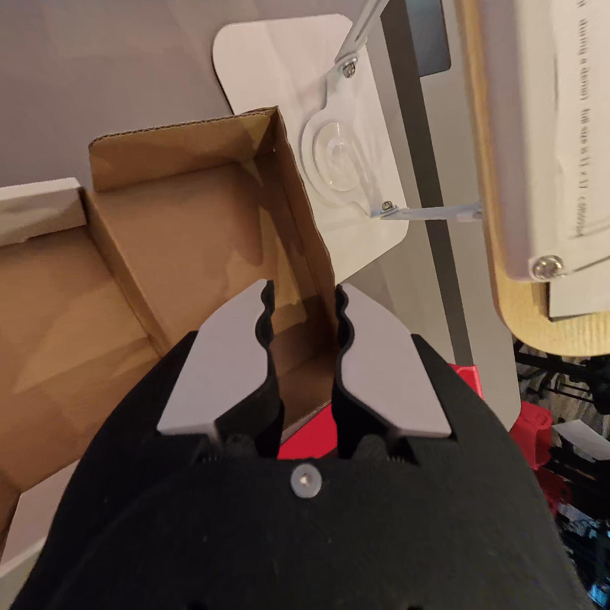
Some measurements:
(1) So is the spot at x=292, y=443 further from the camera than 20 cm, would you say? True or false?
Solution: True.
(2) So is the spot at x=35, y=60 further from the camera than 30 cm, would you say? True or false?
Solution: False.
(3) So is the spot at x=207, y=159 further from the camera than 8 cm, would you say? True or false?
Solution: True.
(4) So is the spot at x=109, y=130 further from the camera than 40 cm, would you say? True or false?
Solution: False.
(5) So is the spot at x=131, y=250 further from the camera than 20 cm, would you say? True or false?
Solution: False.
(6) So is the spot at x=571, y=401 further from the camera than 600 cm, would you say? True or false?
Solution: False.
